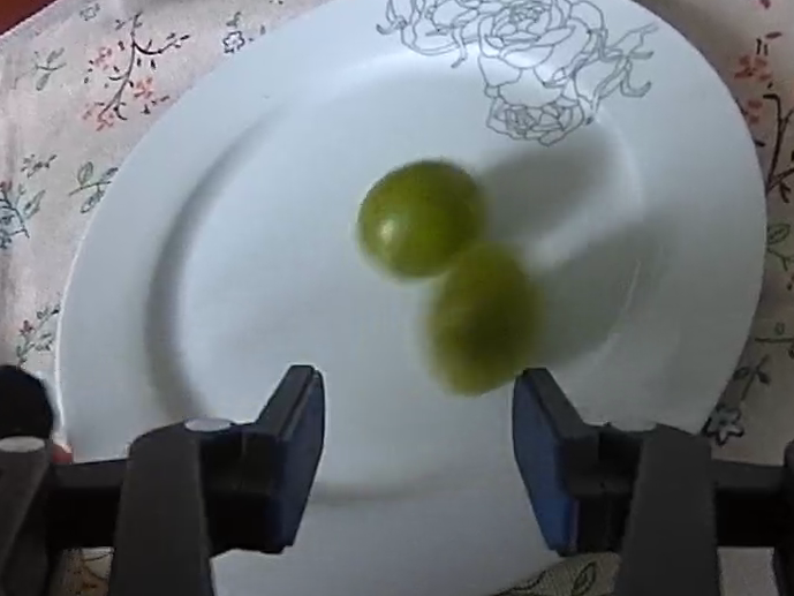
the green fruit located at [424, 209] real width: 1.3in.
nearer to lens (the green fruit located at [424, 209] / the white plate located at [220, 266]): The green fruit.
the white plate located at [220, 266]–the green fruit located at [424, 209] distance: 3.0in.
